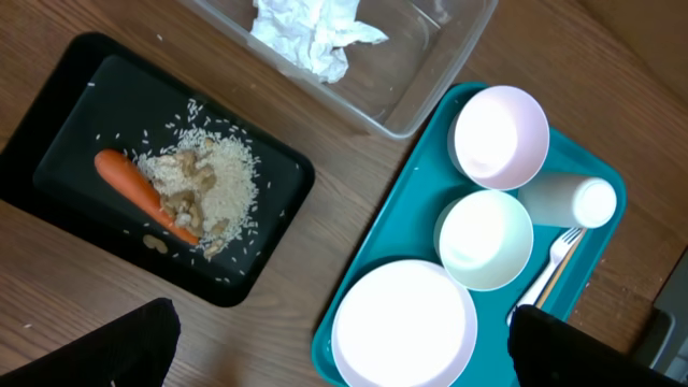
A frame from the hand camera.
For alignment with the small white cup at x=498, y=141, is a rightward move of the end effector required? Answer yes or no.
yes
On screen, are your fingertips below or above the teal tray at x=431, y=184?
The fingertips appear below the teal tray at x=431, y=184 in the shot.
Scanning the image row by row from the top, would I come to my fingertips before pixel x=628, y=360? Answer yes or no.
Yes.
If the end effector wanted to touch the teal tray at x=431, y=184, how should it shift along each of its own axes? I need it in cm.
The fingertips will meet the teal tray at x=431, y=184 after a gripper-frame move of 10.9 cm to the right, 11.0 cm down and 33.2 cm forward.
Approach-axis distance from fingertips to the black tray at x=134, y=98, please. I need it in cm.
Approx. 31.1 cm.
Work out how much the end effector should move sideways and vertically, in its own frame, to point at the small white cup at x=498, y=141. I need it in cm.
Move 19.3 cm to the right and 6.0 cm down.
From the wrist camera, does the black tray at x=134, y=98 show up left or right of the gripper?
Looks like left.
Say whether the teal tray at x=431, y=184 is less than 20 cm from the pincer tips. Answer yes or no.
no
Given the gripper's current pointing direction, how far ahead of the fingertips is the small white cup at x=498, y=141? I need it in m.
The small white cup at x=498, y=141 is 0.353 m ahead.
